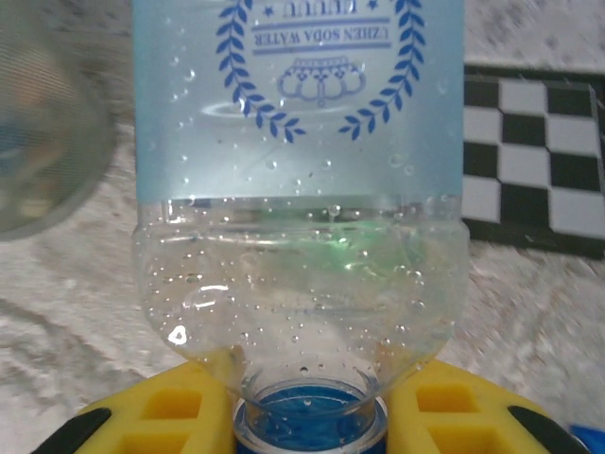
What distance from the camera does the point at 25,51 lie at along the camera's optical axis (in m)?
0.30

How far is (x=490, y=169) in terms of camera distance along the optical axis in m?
0.32

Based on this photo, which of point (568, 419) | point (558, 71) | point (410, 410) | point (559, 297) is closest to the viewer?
point (410, 410)

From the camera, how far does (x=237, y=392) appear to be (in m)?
0.07

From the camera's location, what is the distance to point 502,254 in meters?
0.33

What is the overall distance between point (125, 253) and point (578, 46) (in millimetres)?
539

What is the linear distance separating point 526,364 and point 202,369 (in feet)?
0.97

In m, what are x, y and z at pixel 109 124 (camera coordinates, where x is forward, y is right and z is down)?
(0.423, -0.224, -0.119)

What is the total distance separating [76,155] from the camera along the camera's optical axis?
1.212 ft

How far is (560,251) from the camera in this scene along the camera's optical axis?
310mm

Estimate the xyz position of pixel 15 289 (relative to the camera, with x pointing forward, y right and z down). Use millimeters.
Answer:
(367, -290, 63)

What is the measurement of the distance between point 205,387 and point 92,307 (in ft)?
1.10

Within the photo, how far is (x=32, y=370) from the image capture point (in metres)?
0.33

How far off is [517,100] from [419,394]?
0.37m

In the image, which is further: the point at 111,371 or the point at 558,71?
the point at 558,71

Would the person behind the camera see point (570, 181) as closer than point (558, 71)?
Yes

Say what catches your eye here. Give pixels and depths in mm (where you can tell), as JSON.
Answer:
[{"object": "pale-green bin", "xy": [43, 113], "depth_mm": 326}, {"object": "clear plastic bottle", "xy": [298, 188]}]

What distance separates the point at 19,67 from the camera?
29.9 centimetres
